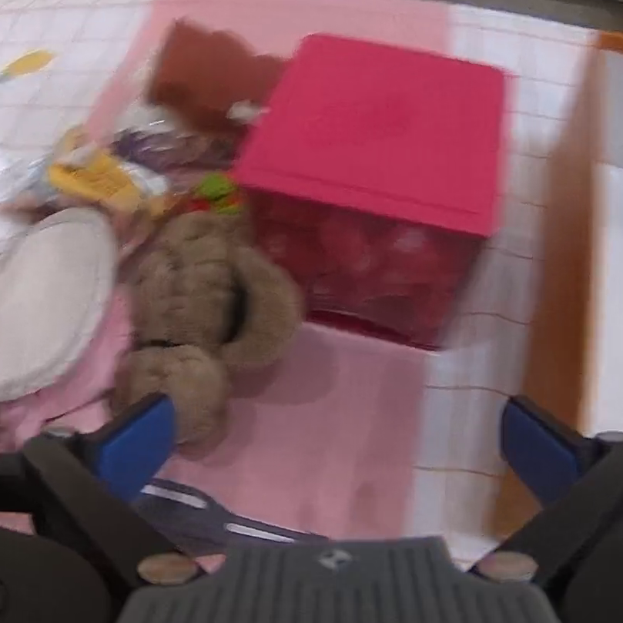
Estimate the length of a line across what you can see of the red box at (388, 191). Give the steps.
True span ~ 11.7 cm
Edge pixels: (238, 157), (497, 216)
Span in the image = sqrt((497 - 238)**2 + (216 - 157)**2) = 266 px
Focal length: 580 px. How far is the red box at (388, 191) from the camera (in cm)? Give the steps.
Depth = focal length * true span / span in the image = 580 * 11.7 / 266 = 25.5 cm
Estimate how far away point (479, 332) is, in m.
0.337
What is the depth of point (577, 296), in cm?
24.2
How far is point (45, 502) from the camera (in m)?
0.069
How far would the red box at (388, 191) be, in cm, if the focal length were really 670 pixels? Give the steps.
Depth = focal length * true span / span in the image = 670 * 11.7 / 266 = 29.5 cm
